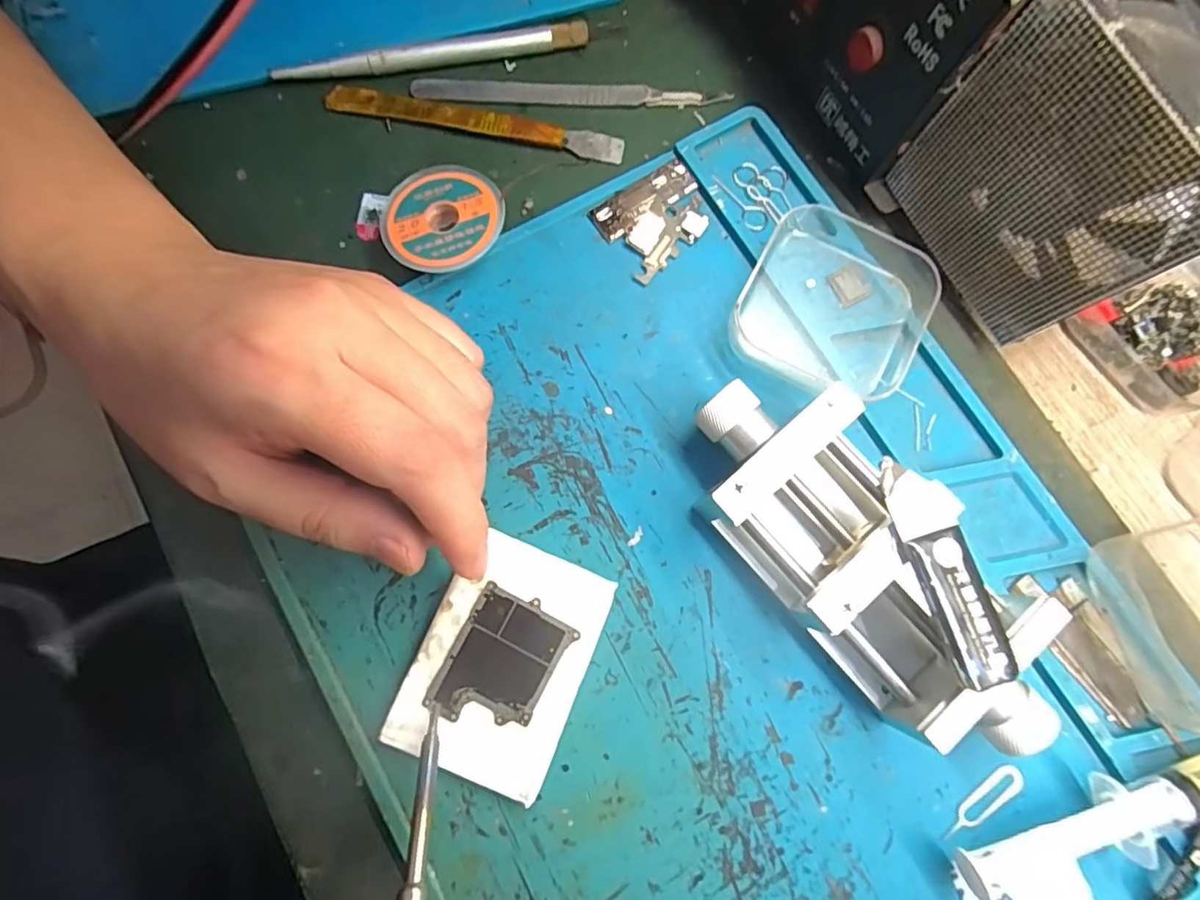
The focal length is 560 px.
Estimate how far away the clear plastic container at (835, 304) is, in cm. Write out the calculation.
Edge pixels: (750, 272), (916, 351)
Physical size parallel to the image plane ≈ 6.8 cm
Size in pixels = √((916 − 750)² + (351 − 272)²) = 184 px
Depth = focal length × physical size ÷ size in pixels = 560 × 6.8 ÷ 184 = 20.7 cm
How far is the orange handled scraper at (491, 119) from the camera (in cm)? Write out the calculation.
Edge pixels: (325, 94), (623, 151)
Physical size parallel to the image plane ≈ 12.2 cm
Size in pixels = √((623 − 325)² + (151 − 94)²) = 303 px
Depth = focal length × physical size ÷ size in pixels = 560 × 12.2 ÷ 303 = 22.5 cm
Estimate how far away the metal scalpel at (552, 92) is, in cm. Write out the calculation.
Edge pixels: (408, 90), (732, 98)
Physical size parallel to the image plane ≈ 13.2 cm
Size in pixels = √((732 − 408)² + (98 − 90)²) = 324 px
Depth = focal length × physical size ÷ size in pixels = 560 × 13.2 ÷ 324 = 22.8 cm
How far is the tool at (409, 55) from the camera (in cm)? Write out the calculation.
Edge pixels: (274, 80), (588, 32)
Physical size parallel to the image plane ≈ 12.9 cm
Size in pixels = √((588 − 274)² + (80 − 32)²) = 318 px
Depth = focal length × physical size ÷ size in pixels = 560 × 12.9 ÷ 318 = 22.7 cm
